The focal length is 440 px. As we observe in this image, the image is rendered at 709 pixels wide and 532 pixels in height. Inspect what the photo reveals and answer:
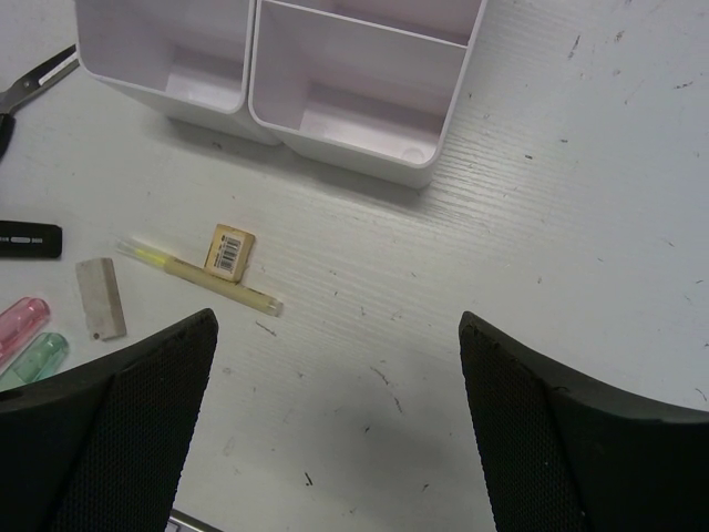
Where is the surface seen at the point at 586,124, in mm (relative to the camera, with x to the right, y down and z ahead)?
(137, -87, 253)

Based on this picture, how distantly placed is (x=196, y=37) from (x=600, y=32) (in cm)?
23.8

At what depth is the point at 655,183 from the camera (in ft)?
0.82

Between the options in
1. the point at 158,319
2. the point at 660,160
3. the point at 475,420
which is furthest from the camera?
the point at 158,319

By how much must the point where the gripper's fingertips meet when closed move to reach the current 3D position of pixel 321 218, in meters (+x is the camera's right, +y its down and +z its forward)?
(-0.015, -0.051, 0.129)

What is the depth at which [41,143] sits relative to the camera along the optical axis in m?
0.31

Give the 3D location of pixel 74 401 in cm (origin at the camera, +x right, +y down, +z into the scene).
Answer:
(-4.8, 2.2, 7.4)

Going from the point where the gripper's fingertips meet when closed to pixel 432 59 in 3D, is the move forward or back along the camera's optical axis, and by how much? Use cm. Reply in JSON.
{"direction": "forward", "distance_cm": 4.0}

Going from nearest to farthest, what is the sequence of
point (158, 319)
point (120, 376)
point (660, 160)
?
point (120, 376), point (660, 160), point (158, 319)

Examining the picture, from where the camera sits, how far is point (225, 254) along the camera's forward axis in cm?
27.5

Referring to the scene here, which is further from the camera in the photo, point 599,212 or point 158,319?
point 158,319

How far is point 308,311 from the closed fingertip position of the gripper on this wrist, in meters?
0.13

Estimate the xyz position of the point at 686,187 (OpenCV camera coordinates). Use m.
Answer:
(0.191, -0.049, 0.247)

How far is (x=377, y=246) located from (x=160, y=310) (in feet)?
0.51

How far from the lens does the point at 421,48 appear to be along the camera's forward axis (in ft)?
0.60

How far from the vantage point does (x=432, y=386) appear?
27.1 cm

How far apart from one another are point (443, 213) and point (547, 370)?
0.602 feet

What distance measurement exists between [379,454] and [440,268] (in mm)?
125

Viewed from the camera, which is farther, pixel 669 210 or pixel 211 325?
pixel 669 210

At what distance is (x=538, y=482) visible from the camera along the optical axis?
0.279 ft

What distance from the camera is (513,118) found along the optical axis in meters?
0.26

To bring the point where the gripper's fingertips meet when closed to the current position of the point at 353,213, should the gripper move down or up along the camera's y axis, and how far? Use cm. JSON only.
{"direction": "up", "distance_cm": 5.4}

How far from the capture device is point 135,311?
0.980 feet

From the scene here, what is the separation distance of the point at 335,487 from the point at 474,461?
3.60 inches

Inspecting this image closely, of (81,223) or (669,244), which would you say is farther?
(81,223)

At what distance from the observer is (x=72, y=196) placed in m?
0.30

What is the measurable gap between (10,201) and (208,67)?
17.7 centimetres
